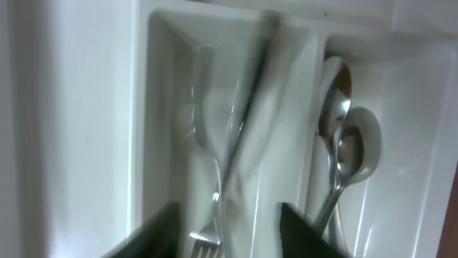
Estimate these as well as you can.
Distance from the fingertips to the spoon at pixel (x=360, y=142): 15.9 centimetres.
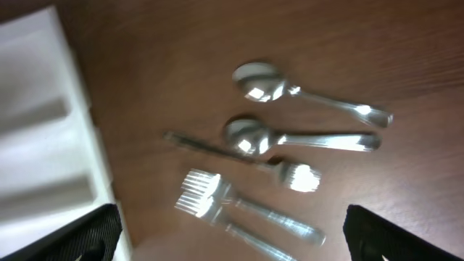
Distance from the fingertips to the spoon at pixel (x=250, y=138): 20.3 centimetres.
